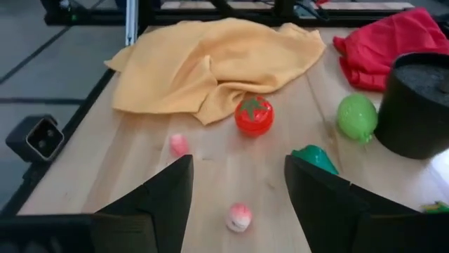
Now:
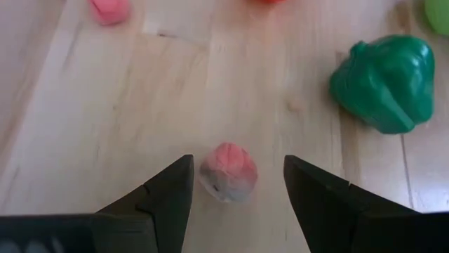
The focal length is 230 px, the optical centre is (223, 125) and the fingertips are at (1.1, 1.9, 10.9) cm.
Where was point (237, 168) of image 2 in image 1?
[241, 212]
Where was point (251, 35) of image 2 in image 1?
[246, 154]
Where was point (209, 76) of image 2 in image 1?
[227, 176]
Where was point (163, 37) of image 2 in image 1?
[204, 160]
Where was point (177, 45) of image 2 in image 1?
[211, 163]
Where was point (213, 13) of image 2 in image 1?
[227, 146]
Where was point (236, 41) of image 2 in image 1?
[239, 159]
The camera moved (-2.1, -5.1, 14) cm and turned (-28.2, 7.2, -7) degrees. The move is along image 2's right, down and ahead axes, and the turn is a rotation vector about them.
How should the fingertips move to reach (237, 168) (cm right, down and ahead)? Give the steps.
Same point in image 1: (241, 212)
Lens distortion: small
With the camera's turn undone = (241, 212) rotated by (28.2, -7.2, 7) degrees = (208, 95)
Disparity in y = 95 - 168 = -73 px
Pixels from centre = 95 - 125 = -30 px
Depth = (focal length · move down - pixels from centre · move ahead) / disparity = (230 · (-5.1) - (-30) · 14) / (-73) = (-1173 - (-420)) / (-73) = -753 / (-73) = 10.3 cm
Right of the camera = (x - centre x) · depth / focal length = (237 - 223) · 10.3 / 230 = 0.6 cm
Down from the camera = (y - centre y) · depth / focal length = (168 - 125) · 10.3 / 230 = 1.9 cm
Offset = (right, down, depth) - fingertips = (0.6, 1.9, 10.3) - (1.1, 1.9, 10.9) = (-0.5, 0.0, -0.6) cm
Between the fingers? yes
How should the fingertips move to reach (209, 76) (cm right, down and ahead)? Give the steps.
Same point in image 1: (227, 176)
Lens distortion: small
With the camera's turn undone = (227, 176) rotated by (28.2, -7.2, 7) degrees = (198, 59)
Disparity in y = 59 - 76 = -17 px
Pixels from centre = 59 - 125 = -66 px
Depth = (focal length · move down - pixels from centre · move ahead) / disparity = (230 · (-5.1) - (-66) · 14) / (-17) = (-1173 - (-924)) / (-17) = -249 / (-17) = 14.6 cm
Right of the camera = (x - centre x) · depth / focal length = (209 - 223) · 14.6 / 230 = -0.9 cm
Down from the camera = (y - centre y) · depth / focal length = (76 - 125) · 14.6 / 230 = -3.1 cm
Offset = (right, down, depth) - fingertips = (-0.9, -3.1, 14.6) - (1.1, 1.9, 10.9) = (-2.0, -5.0, 3.7) cm
Between the fingers? no
